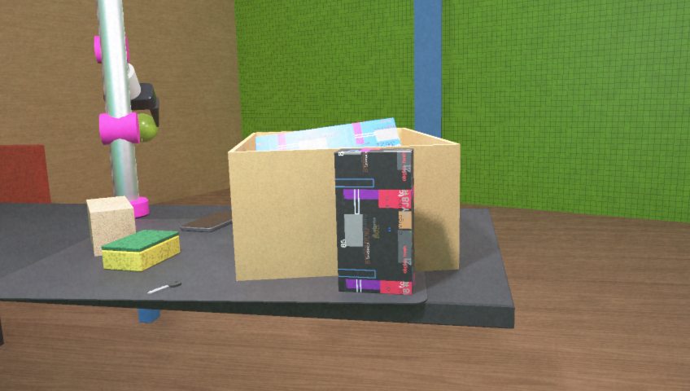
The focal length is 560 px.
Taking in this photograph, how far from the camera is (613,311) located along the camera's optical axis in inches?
85.87

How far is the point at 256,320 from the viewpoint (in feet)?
7.19

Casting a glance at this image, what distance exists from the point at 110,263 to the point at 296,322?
143.5 centimetres

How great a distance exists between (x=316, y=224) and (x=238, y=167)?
12.4cm

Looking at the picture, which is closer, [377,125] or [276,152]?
[276,152]

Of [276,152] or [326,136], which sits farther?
[326,136]

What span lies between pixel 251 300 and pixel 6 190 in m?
2.36

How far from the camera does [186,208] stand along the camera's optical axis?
4.093 ft

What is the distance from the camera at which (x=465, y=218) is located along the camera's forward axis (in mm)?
1065

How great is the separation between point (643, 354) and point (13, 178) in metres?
2.64

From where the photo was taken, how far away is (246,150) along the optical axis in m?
0.89

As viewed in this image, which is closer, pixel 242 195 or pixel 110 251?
pixel 242 195

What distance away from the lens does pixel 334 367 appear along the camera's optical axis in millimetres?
1793

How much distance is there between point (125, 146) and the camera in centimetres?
113.2

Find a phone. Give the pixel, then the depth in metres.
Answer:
(209, 222), 1.047 metres

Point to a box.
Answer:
(375, 220)

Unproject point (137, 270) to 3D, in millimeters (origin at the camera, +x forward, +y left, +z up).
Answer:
(782, 292, -106)

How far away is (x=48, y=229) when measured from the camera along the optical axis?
42.31 inches

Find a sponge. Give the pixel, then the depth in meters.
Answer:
[140, 250], 0.778 meters

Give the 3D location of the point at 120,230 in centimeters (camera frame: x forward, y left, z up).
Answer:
(87.9, 35.5, -5.6)
